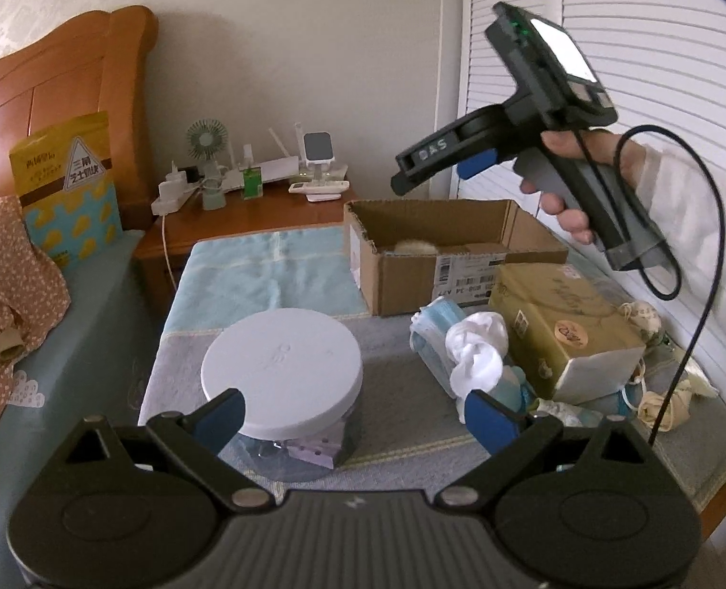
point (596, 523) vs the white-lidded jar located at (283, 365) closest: Point (596, 523).
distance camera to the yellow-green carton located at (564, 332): 0.236 m.
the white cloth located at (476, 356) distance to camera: 0.219 m.
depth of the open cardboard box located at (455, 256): 0.313 m.
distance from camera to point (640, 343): 0.227 m.
